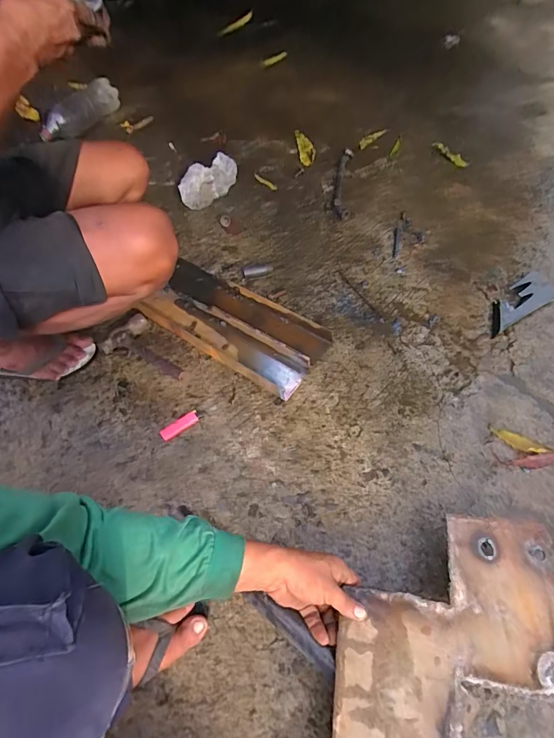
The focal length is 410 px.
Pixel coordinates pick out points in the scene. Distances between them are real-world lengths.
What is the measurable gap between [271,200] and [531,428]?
0.82m

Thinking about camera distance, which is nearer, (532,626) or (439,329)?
(532,626)

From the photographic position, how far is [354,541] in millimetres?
592

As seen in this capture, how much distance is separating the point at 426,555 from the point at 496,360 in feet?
1.30

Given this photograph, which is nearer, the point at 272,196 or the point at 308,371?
the point at 308,371

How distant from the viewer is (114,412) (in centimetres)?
76.5

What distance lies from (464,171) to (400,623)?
1.14 m

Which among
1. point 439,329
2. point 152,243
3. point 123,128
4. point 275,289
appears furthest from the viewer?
point 123,128

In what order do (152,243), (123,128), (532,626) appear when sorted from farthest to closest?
(123,128), (152,243), (532,626)

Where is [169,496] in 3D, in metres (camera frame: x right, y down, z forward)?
(-0.173, 0.207, 0.654)

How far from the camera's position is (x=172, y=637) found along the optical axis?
1.699 ft

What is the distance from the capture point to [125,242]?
0.58 meters

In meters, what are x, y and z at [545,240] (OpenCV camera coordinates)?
(0.624, -0.297, 0.963)

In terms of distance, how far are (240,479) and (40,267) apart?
16.59 inches

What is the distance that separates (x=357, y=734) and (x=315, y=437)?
0.39m

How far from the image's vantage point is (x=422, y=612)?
47.9 centimetres

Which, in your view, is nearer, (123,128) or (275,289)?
(275,289)

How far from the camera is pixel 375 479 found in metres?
0.64

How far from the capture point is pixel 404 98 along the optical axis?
4.459ft

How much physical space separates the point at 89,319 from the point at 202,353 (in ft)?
0.74

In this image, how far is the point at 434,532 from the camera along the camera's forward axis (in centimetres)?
59.1

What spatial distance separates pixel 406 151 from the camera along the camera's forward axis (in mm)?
1236

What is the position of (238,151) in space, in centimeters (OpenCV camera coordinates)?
(-11.8, -65.6, 129.5)
